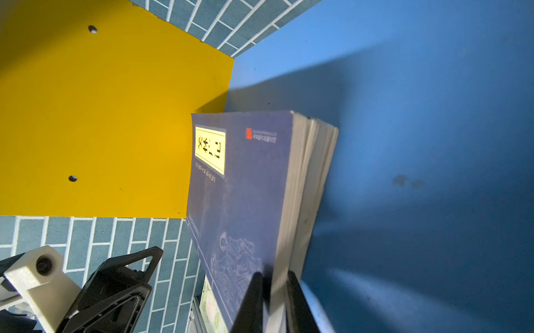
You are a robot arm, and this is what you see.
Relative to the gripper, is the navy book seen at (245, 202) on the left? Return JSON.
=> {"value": true}
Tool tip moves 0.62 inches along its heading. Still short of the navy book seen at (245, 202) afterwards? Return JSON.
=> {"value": true}
